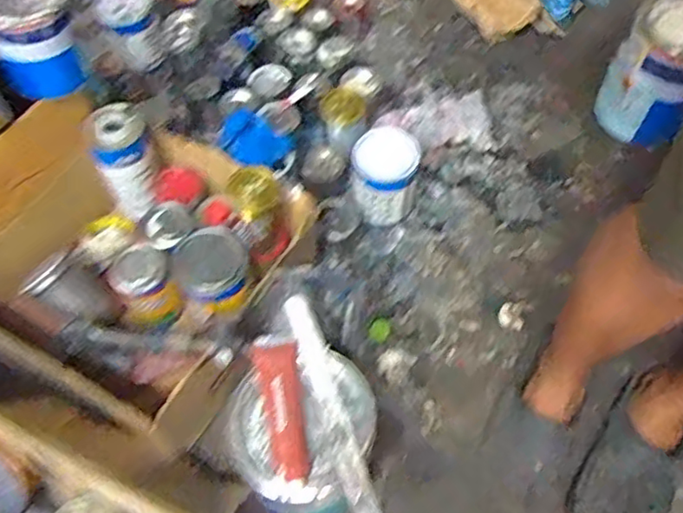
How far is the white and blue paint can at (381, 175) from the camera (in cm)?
102.1
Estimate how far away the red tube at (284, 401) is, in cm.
66.9
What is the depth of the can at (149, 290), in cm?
89.2
